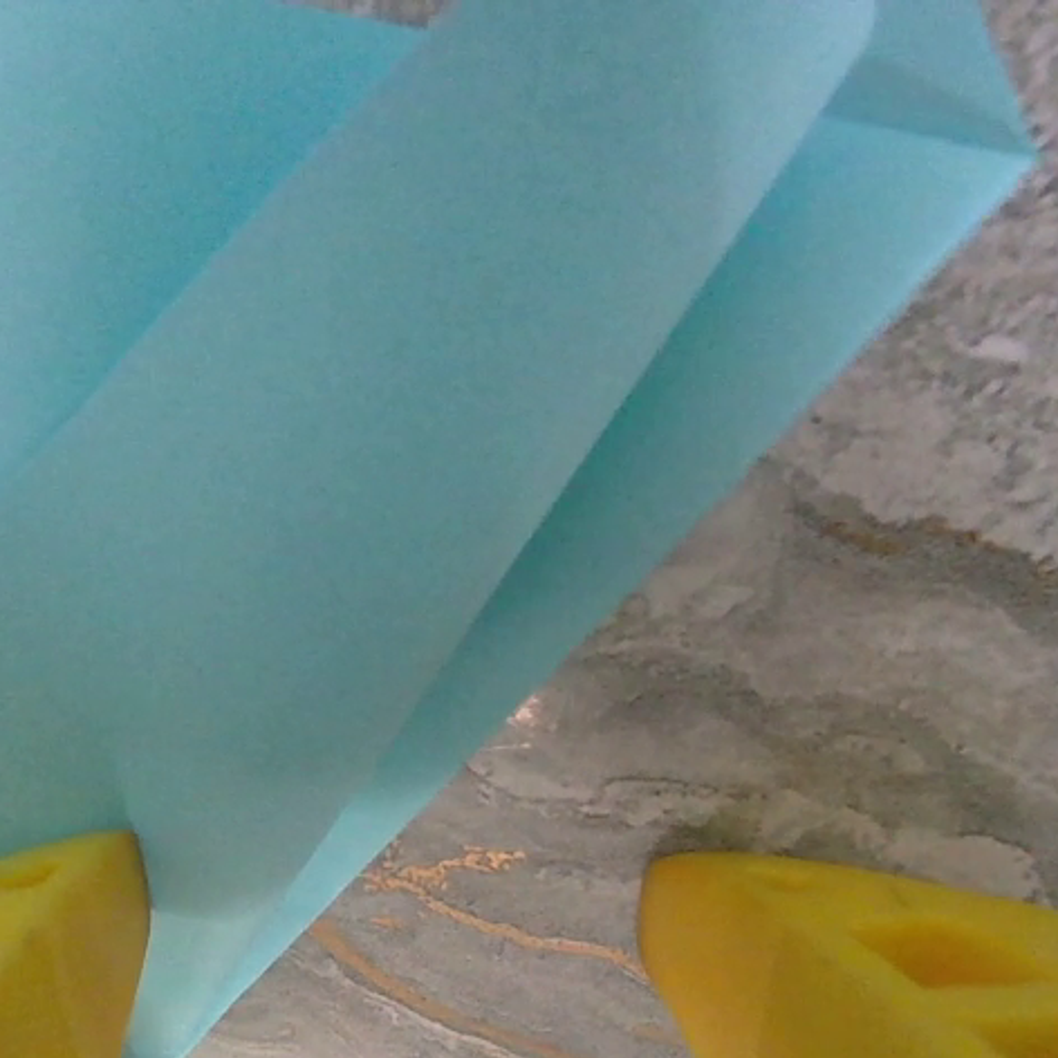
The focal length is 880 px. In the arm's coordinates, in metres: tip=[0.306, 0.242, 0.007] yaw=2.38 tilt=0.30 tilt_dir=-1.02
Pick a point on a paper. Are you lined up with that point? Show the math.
Paper: pixel (321, 480)
Spot straight below the gripper: (426, 855)
Gap right in the image ≈ -0.007 m
Gap up in the image ≈ 0.044 m
Image right, in the arm's axes = (cos(yaw), sin(yaw)) = (cos(2.38), sin(2.38)) = (-0.724, 0.690)
Image up, in the arm's axes = (-sin(yaw), cos(yaw)) = (-0.690, -0.724)
Move = gap right × image right + gap up × image up = -0.007 × (-0.724, 0.690) + 0.044 × (-0.690, -0.724) = (-0.025, -0.037) m
New position = tip + move = (0.306, 0.242) + (-0.025, -0.037) = (0.281, 0.205) m
Distance to move = √((-0.025)² + (-0.037)²) = 0.045 m
Lined up (within 0.02 m)? 0.045 ≥ 0.02, so no
